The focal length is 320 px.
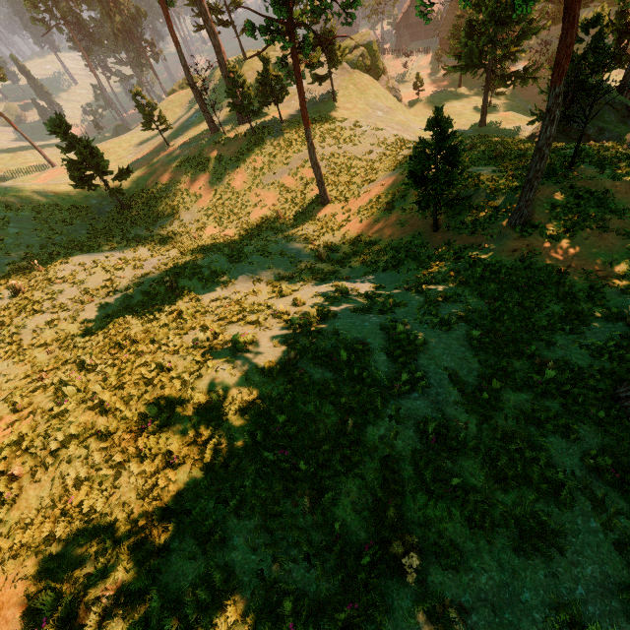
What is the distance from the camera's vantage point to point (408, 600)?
502 centimetres

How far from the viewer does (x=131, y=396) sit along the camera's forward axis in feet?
25.6

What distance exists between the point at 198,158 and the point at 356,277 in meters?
25.3

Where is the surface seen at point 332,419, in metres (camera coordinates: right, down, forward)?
(0.38, 2.30, 6.91)

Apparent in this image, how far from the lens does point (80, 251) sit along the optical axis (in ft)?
77.9

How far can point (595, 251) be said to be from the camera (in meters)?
13.4

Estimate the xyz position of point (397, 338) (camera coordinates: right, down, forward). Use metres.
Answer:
(2.36, 0.67, 9.06)

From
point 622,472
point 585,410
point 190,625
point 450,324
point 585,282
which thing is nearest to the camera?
point 190,625

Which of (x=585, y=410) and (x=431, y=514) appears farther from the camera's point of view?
(x=585, y=410)

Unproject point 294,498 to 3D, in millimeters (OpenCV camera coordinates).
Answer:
(-382, 3479, 5969)

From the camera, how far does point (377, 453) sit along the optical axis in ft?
21.6

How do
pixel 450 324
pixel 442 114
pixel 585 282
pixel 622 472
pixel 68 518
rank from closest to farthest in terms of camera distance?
pixel 68 518
pixel 622 472
pixel 450 324
pixel 585 282
pixel 442 114

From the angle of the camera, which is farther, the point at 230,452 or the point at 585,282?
the point at 585,282

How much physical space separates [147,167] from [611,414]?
140ft

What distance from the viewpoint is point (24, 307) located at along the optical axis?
15727 mm

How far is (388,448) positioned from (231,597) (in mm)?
3650

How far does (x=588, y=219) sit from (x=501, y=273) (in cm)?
552

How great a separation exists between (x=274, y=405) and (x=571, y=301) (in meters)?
11.8

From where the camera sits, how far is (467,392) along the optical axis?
820cm

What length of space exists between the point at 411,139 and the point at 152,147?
3292 centimetres

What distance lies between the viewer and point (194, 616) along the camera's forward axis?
4668mm

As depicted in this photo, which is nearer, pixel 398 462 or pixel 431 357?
pixel 398 462

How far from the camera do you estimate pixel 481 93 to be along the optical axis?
50188mm
